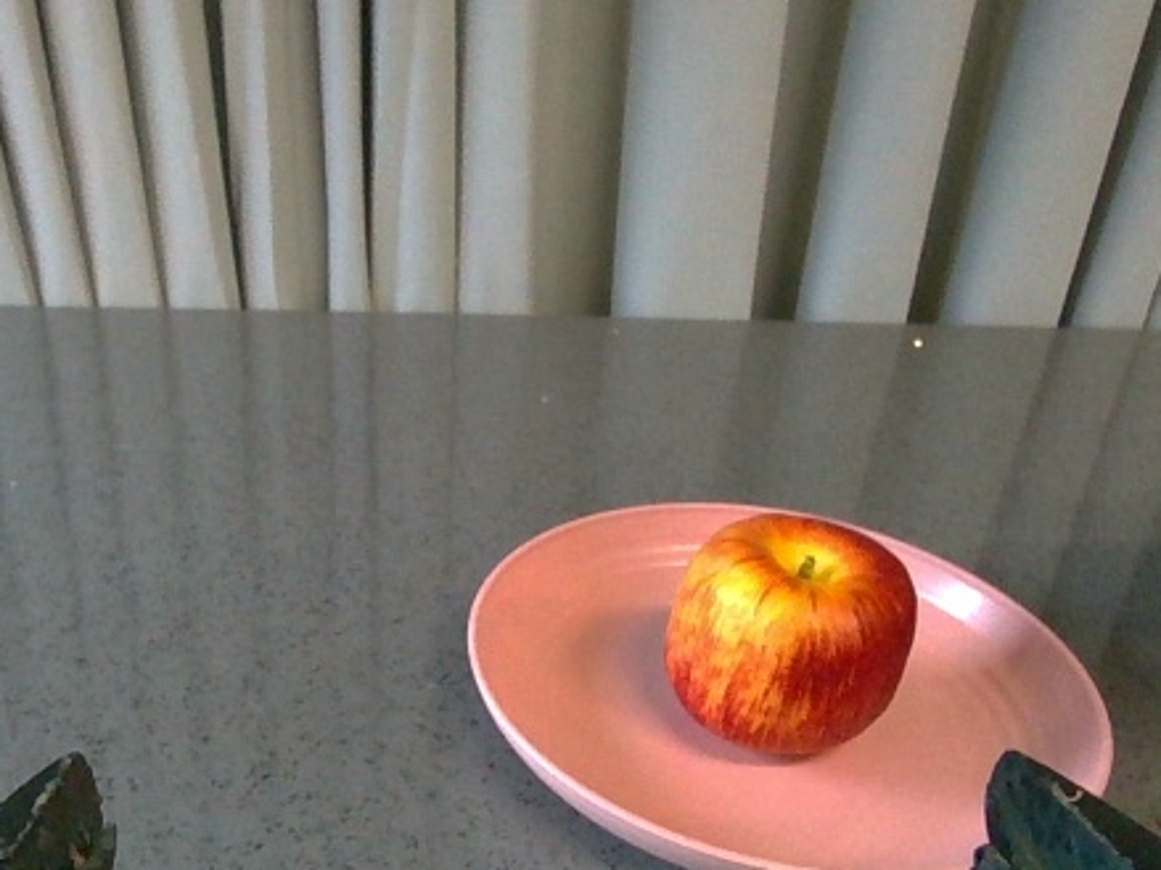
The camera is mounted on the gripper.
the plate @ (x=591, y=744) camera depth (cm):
33
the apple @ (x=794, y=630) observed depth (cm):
29
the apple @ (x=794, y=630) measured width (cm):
7
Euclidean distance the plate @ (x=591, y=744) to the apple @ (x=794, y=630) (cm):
8
